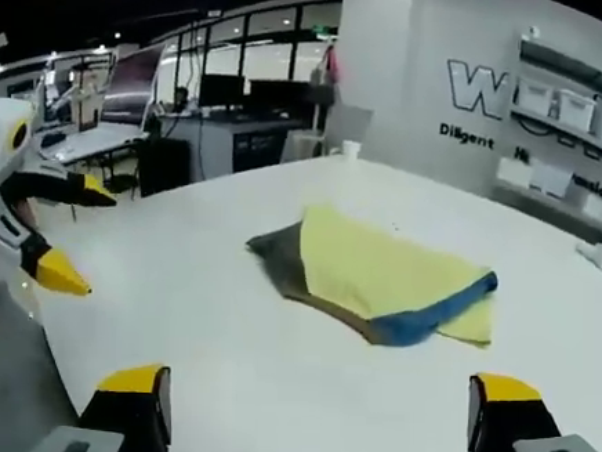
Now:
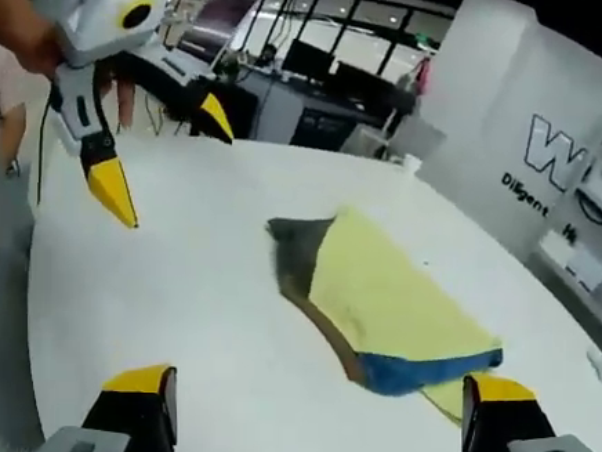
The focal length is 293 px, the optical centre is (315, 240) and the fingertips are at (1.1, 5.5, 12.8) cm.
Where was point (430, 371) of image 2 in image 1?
[437, 312]
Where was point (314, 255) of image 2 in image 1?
[298, 256]
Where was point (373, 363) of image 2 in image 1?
[389, 324]
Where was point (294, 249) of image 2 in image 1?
[280, 258]
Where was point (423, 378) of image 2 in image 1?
[433, 320]
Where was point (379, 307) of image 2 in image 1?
[371, 278]
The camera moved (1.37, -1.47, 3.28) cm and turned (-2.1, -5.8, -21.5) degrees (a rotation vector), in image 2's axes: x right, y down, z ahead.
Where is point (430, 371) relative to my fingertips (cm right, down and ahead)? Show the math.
Match in image 1: (437, 312)
Lens distortion: too large to triangulate
Depth by eye ≈ 29.6 cm
Right of the camera ≈ 13.2 cm
Down from the camera ≈ 15.1 cm
Offset = (right, down, depth) − fingertips = (13.2, 15.1, 29.6) − (1.1, 5.5, 12.8) = (12.1, 9.6, 16.8) cm
Between the fingers? no
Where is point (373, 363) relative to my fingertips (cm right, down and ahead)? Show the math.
Match in image 1: (389, 324)
Lens distortion: too large to triangulate
Depth by eye ≈ 28.4 cm
Right of the camera ≈ 6.1 cm
Down from the camera ≈ 13.0 cm
Offset = (right, down, depth) − fingertips = (6.1, 13.0, 28.4) − (1.1, 5.5, 12.8) = (5.0, 7.5, 15.6) cm
Between the fingers? no
